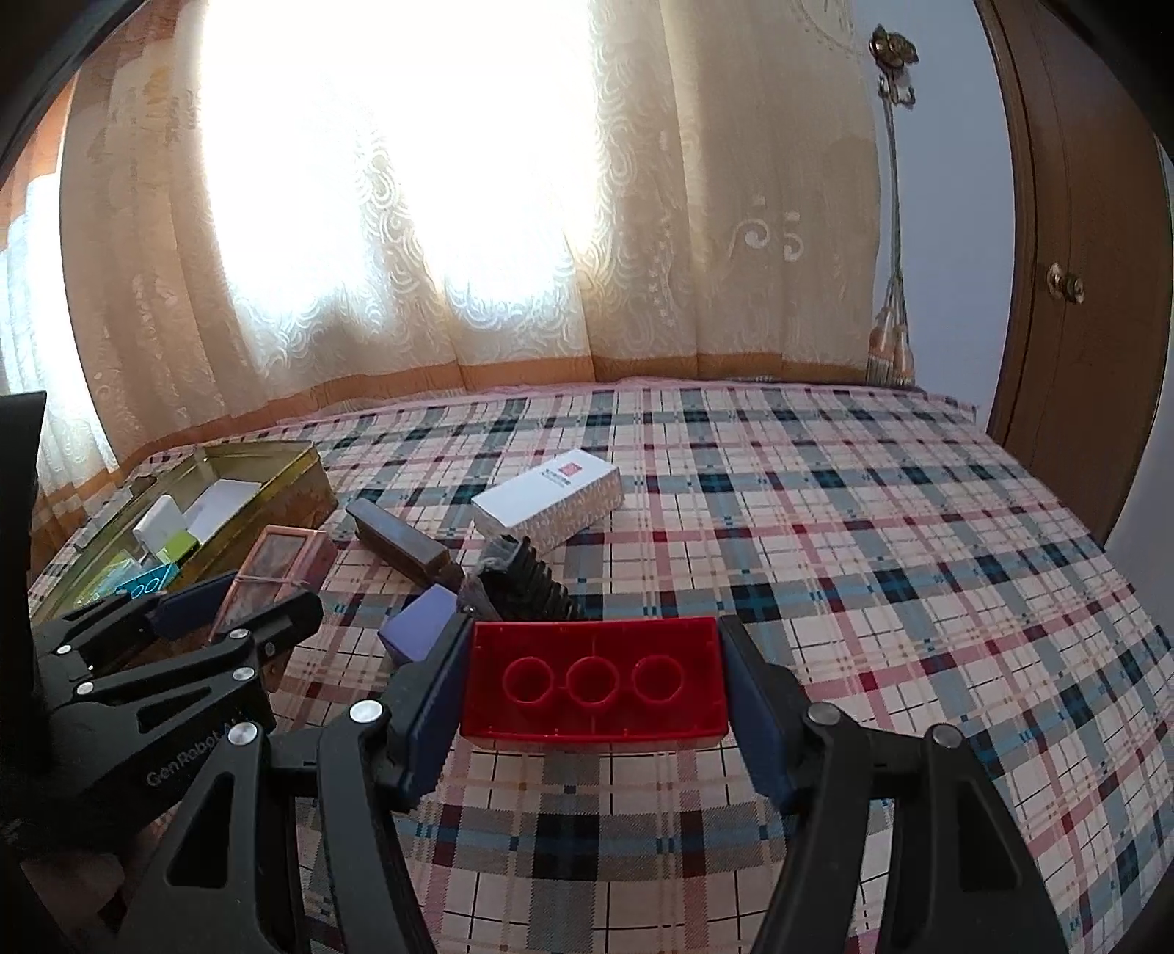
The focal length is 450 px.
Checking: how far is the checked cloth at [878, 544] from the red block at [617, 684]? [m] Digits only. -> 0.206
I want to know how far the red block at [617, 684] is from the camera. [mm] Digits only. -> 100
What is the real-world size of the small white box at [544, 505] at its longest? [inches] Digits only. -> 3.3
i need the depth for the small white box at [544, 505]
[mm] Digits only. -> 237
